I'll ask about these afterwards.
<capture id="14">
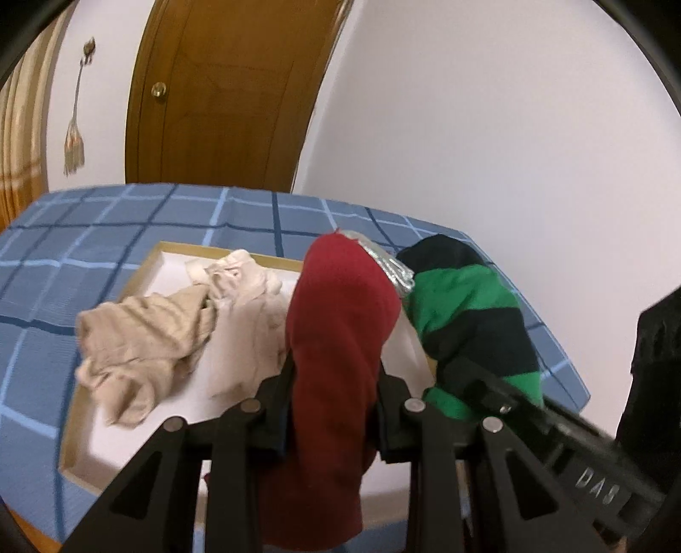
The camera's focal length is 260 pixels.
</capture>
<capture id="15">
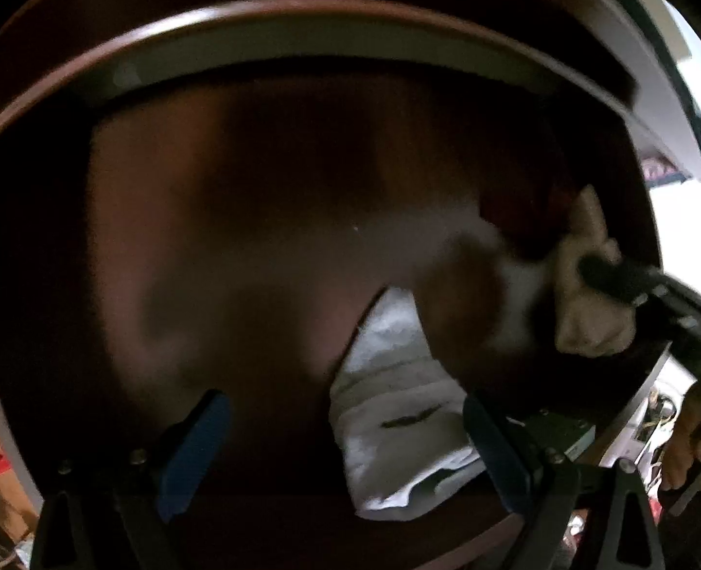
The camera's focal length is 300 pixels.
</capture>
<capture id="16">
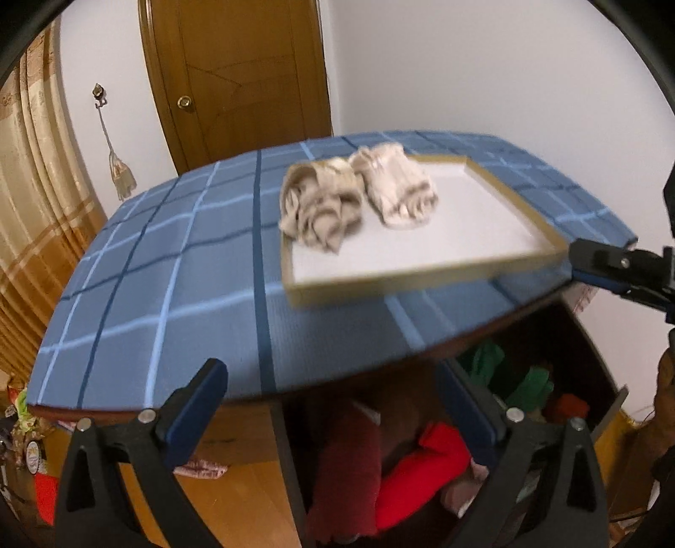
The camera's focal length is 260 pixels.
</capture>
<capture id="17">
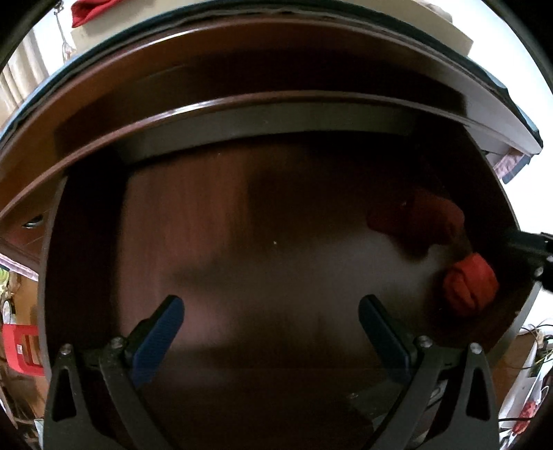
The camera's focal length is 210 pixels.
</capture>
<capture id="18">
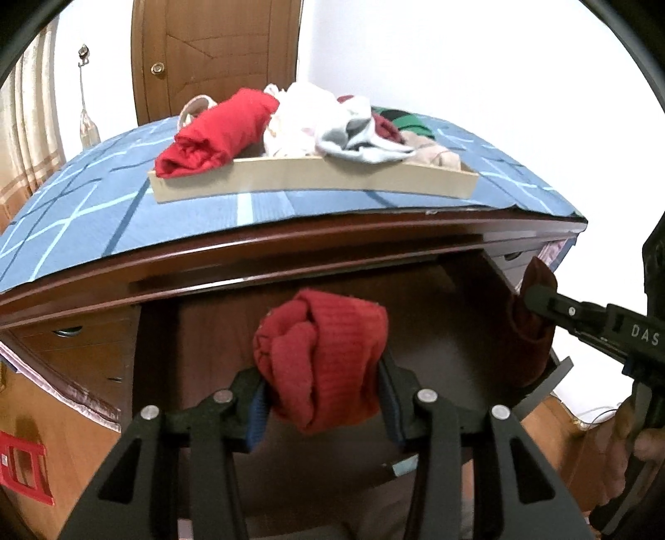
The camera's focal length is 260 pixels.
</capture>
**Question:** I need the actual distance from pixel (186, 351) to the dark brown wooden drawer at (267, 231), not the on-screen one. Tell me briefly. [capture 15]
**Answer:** roughly 7.2 cm

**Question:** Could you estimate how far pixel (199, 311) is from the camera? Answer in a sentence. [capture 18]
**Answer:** It's about 27.6 cm away.

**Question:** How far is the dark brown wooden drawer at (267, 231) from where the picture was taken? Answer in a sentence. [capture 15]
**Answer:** Its depth is about 14.2 cm.

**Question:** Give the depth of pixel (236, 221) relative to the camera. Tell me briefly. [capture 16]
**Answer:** Roughly 30.5 cm.

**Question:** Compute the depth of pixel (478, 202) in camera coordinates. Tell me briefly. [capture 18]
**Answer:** About 20.9 cm from the camera.

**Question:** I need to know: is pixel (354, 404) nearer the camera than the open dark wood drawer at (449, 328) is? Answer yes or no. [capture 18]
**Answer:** Yes.

